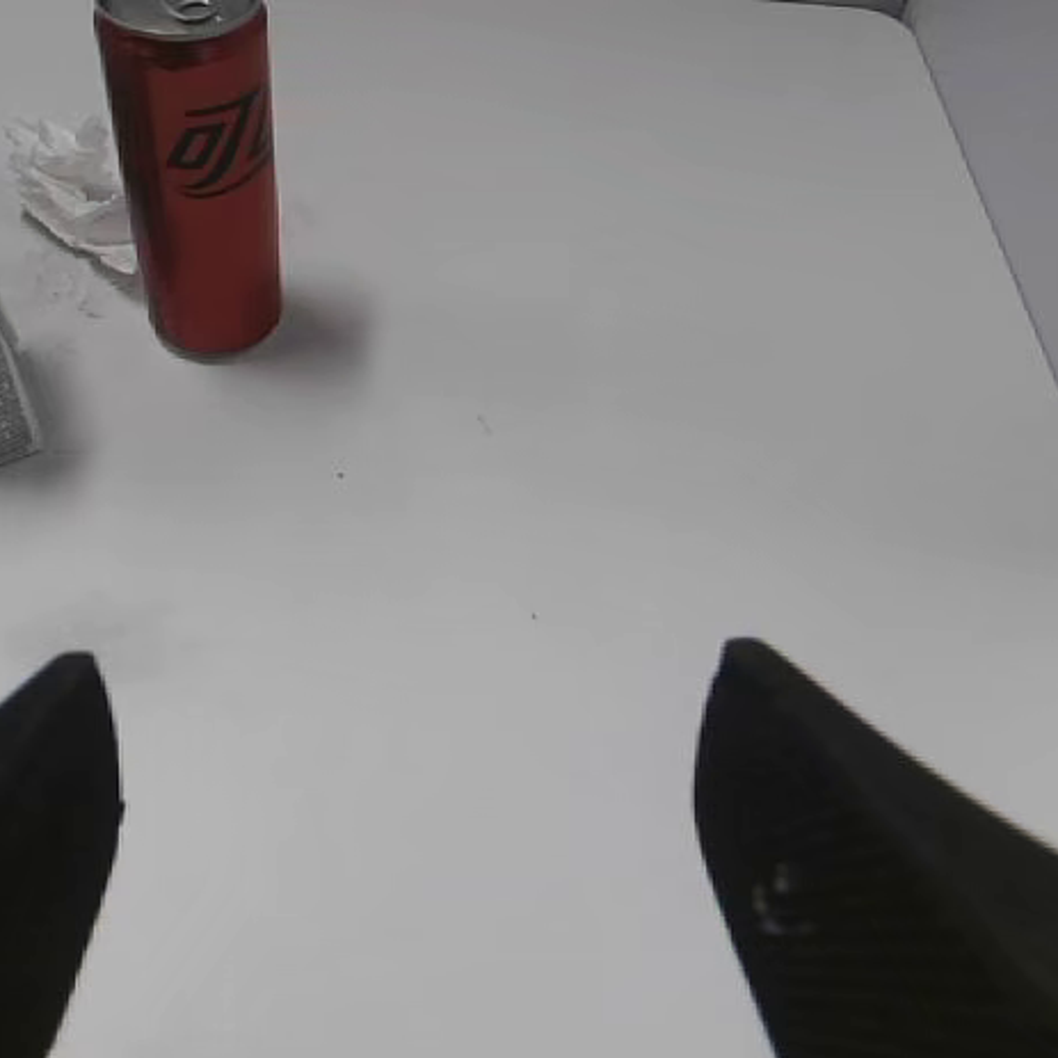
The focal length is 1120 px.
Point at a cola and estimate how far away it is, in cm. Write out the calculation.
Position in the image: (190, 174)
Edge pixels: (125, 181), (276, 173)
Span in pixels = √((276 - 125)² + (181 - 173)²) = 151 px
Actual span ≈ 5.6 cm
Depth = focal length · actual span / span in pixels = 1120 · 5.6 / 151 = 41.5 cm
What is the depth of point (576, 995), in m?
0.327
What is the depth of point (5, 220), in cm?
52.1
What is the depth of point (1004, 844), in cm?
8.2
